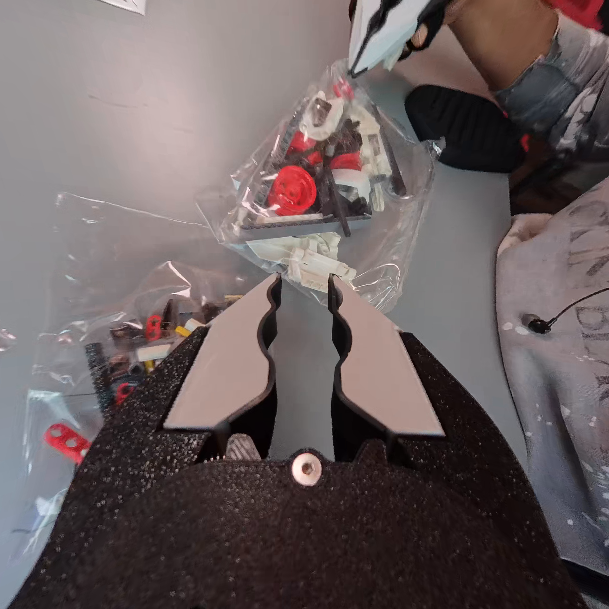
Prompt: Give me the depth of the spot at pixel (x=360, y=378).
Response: 0.076 m

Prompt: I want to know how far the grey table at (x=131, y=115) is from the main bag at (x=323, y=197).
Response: 0.167 m

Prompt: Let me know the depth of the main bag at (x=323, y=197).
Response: 0.181 m

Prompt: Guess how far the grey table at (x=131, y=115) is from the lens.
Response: 0.201 m

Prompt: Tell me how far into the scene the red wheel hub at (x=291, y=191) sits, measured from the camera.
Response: 0.173 m

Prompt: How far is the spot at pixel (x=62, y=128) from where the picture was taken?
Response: 0.180 m

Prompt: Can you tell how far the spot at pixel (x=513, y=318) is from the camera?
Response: 0.243 m

